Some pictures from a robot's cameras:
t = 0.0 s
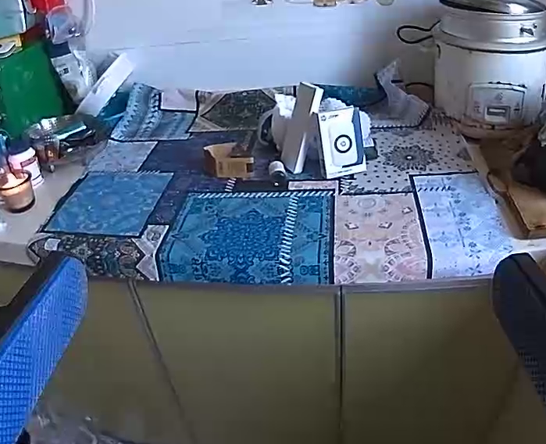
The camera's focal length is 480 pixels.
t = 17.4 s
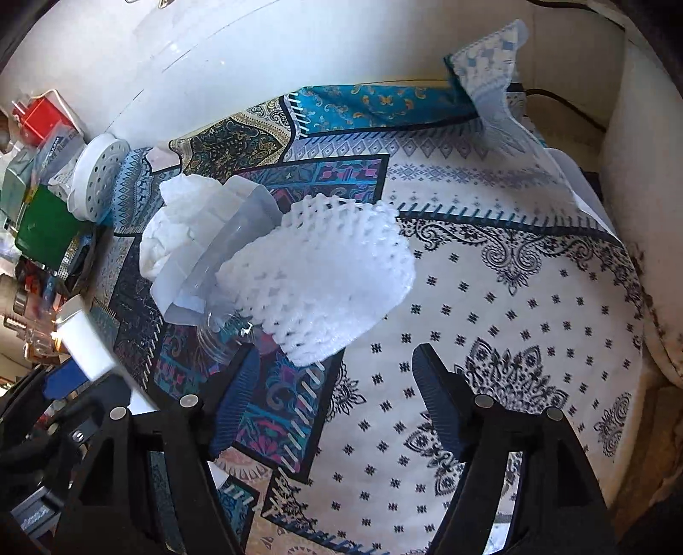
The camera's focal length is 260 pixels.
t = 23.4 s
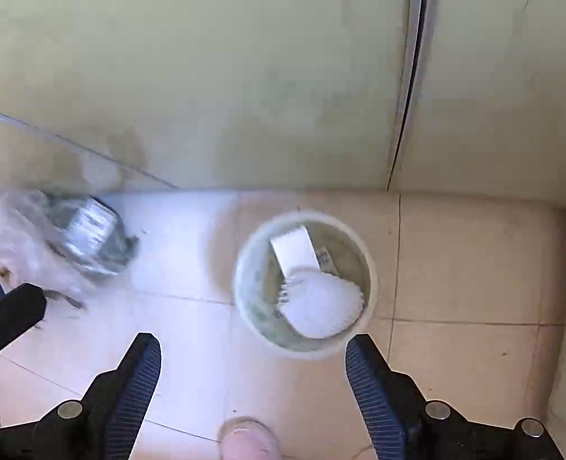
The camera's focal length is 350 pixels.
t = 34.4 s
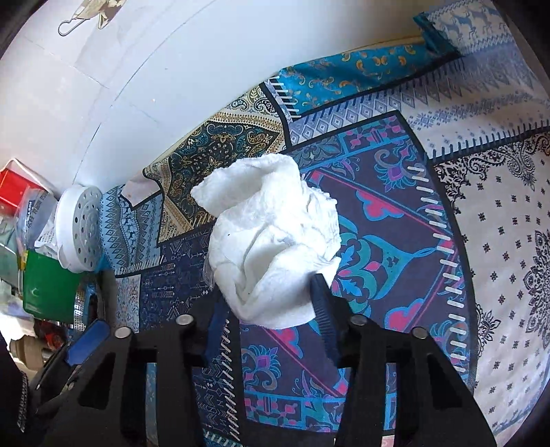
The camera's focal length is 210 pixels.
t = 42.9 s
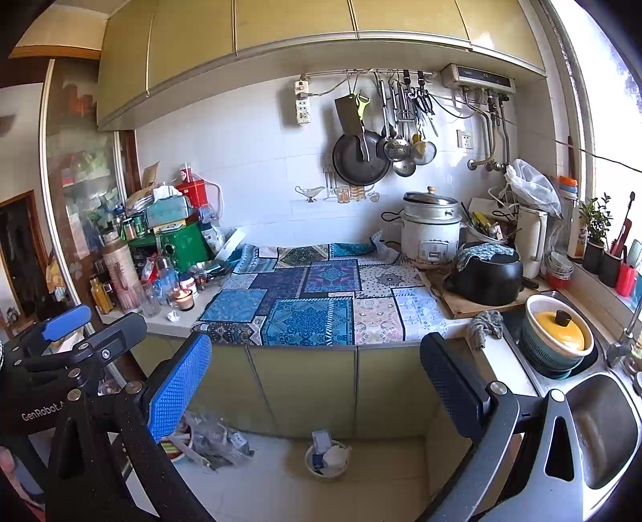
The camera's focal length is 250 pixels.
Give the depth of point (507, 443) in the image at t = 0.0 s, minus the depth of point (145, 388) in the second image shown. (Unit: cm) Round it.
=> 57 cm
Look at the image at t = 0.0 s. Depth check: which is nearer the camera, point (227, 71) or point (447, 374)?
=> point (447, 374)
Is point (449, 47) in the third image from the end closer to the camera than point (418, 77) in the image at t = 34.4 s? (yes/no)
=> yes
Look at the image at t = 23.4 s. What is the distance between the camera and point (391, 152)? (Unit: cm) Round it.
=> ~26 cm
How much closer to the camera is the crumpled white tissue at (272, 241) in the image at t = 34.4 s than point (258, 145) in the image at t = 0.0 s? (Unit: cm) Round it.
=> 86 cm
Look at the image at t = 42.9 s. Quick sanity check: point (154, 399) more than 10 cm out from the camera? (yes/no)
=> no
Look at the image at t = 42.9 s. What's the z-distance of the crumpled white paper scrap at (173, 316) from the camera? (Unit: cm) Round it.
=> ~73 cm
